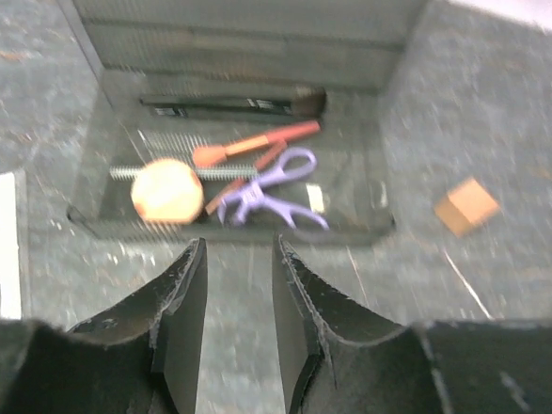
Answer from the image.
> Not the pixel distance, the real one: how far is the black brush at (232, 105) from the peach round compact at (167, 190) (centimeters)?
10.7
> What's the depth to the orange-handled brush at (256, 143) (centimeters)?
35.9
> What's the camera depth reading for the pulled-out drawer tray at (359, 222) (centimeters)?
35.2
> For this photo, is the black brush at (232, 105) or the peach round compact at (167, 190) closer to the camera?
peach round compact
